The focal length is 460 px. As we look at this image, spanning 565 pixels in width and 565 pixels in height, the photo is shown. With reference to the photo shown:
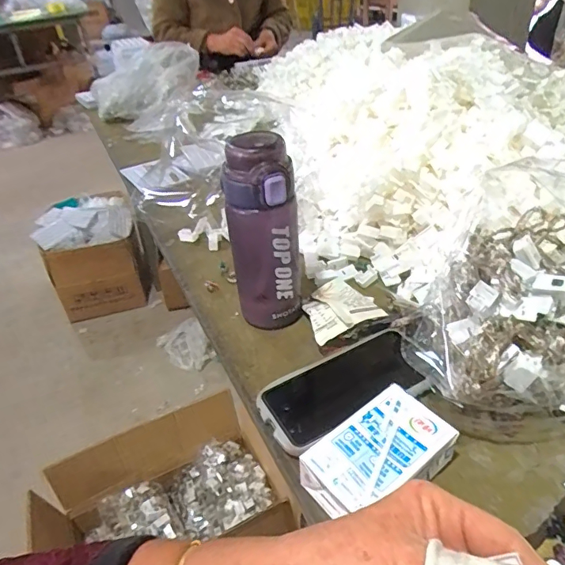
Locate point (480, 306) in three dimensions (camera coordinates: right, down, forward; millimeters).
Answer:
(160, 20, 371)

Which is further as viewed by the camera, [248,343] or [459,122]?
[459,122]

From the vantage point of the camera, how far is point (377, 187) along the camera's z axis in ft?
1.869

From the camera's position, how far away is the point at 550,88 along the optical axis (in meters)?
0.800

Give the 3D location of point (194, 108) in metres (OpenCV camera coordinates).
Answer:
(-0.105, -0.207, 0.548)

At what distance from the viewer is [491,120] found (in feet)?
1.878

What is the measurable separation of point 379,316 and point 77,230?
136.0 centimetres

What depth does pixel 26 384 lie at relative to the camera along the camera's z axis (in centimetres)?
140.0

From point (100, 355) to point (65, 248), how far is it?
36.1cm

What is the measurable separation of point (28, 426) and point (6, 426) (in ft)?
0.194

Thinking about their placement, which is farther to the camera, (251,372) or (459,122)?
(459,122)

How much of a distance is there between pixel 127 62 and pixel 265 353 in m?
1.043

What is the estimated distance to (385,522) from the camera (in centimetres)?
21.7

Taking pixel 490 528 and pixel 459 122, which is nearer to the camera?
pixel 490 528

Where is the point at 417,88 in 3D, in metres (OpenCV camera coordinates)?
(0.186, -0.267, 0.631)

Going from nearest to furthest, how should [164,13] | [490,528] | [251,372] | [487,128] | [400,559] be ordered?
1. [400,559]
2. [490,528]
3. [251,372]
4. [487,128]
5. [164,13]

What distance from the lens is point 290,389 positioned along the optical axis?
567mm

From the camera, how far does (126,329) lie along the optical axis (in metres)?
1.575

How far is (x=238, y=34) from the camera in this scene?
1510 millimetres

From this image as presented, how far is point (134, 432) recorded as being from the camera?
2.894 ft

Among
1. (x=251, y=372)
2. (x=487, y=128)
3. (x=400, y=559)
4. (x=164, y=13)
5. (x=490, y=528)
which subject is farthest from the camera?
(x=164, y=13)

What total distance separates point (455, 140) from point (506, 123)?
0.061 m

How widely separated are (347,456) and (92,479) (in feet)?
2.445
